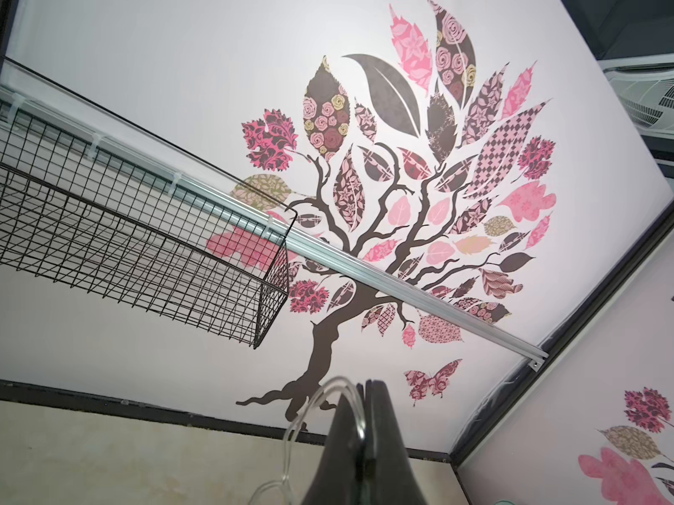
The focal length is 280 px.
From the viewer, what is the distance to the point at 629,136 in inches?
21.87

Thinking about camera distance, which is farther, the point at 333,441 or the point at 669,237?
the point at 669,237

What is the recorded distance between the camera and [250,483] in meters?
0.56

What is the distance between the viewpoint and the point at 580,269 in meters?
0.72

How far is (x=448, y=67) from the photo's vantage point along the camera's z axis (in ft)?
1.41

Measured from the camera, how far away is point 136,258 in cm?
47.9

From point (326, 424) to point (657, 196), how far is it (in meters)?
1.01

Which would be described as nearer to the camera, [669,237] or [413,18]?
[413,18]

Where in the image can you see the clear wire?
[348, 396]

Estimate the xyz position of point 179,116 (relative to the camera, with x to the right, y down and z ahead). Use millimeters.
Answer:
(-209, -172, 392)

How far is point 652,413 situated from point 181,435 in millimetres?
1012

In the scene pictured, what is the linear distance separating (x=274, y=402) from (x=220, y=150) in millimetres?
533

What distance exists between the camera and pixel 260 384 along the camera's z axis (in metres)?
0.65

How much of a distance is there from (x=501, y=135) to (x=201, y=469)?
2.600 feet

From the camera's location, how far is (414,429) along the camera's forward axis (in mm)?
866

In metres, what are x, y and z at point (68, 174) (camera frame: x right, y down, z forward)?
(-0.346, -0.096, 0.393)

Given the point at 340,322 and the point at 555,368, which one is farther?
the point at 555,368

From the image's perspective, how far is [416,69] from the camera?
0.42 meters
